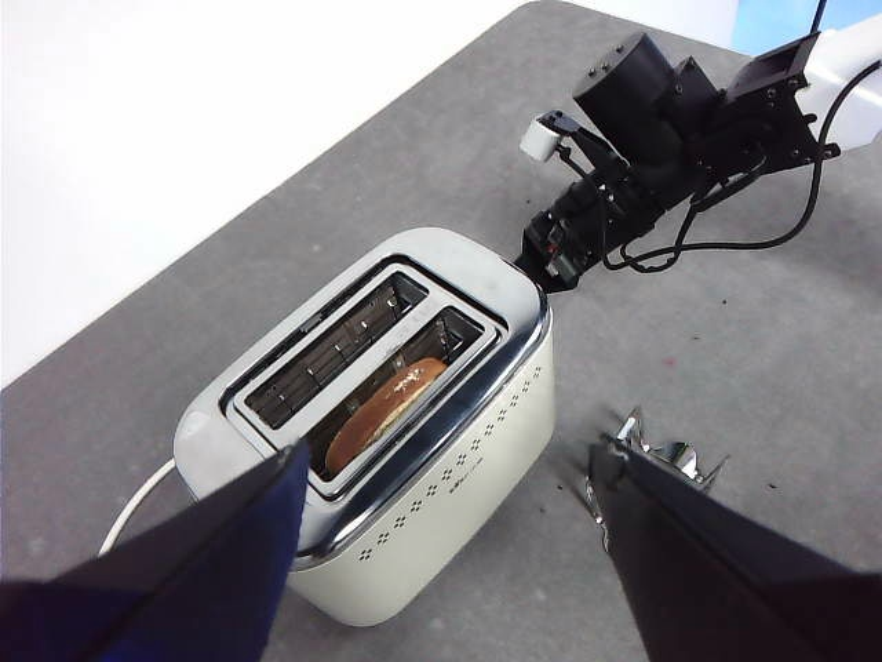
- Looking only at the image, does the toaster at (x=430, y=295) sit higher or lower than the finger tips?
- higher
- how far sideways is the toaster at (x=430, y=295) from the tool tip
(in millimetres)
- left by 16 mm
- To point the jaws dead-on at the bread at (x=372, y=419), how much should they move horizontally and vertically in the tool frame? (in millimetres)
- left by 50 mm; down by 115 mm
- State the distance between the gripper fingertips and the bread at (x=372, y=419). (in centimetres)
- 27 cm
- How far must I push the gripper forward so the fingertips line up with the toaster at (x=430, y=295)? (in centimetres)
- 31 cm
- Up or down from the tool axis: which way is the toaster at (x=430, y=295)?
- down
